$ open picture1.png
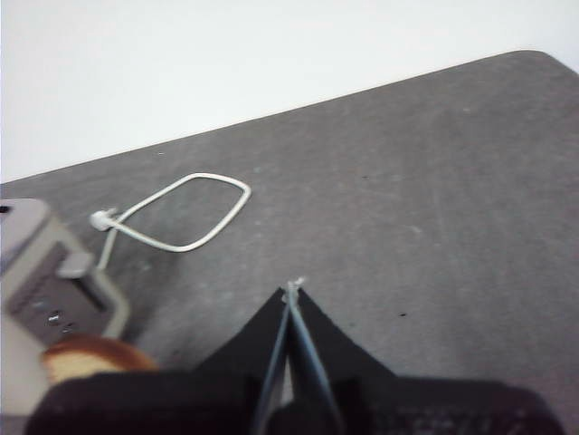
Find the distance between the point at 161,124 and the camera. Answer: 32.9 inches
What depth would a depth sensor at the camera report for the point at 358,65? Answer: 30.4 inches
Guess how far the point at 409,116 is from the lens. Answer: 27.3 inches
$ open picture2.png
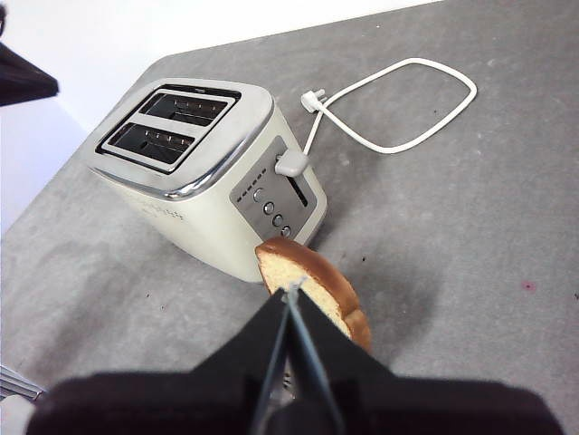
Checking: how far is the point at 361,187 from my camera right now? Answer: 20.4 inches
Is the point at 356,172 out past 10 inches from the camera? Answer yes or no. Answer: yes
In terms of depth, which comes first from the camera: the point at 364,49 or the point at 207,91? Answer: the point at 207,91
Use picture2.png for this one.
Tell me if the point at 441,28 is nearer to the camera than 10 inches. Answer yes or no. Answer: no
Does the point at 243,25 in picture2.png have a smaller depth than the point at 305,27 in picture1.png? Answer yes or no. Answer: no
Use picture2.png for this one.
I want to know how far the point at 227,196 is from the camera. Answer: 14.5 inches
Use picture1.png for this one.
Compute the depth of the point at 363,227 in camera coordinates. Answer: 20.4 inches
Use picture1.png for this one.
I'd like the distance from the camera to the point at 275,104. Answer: 32.1 inches
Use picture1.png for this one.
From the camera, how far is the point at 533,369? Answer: 13.4 inches
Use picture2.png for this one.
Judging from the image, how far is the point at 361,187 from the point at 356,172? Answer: 1.3 inches
